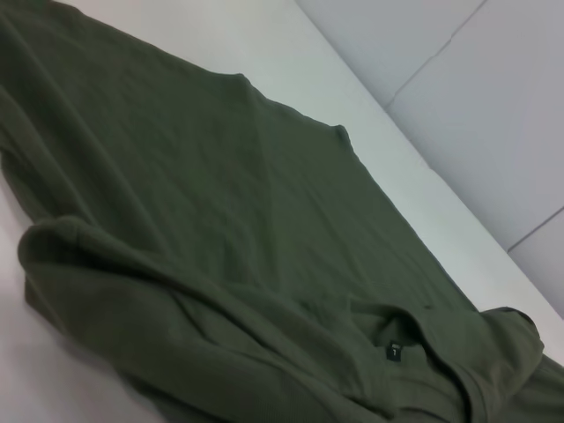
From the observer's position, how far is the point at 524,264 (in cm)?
96.1

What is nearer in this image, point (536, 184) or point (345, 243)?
point (345, 243)

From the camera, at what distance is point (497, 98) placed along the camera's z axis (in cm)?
101.3

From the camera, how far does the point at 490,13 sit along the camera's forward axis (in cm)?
103.1

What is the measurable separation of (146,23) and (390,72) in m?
0.721

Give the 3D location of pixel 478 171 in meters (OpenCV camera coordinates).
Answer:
(0.382, -0.083, 1.023)

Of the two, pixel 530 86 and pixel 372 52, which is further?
pixel 372 52

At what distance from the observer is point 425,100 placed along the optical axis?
1099mm

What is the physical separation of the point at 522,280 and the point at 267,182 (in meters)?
0.573

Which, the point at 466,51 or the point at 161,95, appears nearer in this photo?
the point at 161,95

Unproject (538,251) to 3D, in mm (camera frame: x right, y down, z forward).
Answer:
(459, 64, 950)

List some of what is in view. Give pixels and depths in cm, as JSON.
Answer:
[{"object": "grey tiled floor", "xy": [493, 106], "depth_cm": 101.6}]

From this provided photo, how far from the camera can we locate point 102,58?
431mm

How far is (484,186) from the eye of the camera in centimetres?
101.3

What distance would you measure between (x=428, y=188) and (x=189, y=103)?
20.43 inches

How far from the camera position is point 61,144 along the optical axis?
1.064 ft

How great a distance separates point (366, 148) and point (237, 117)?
31.0cm

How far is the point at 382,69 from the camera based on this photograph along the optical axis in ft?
3.811
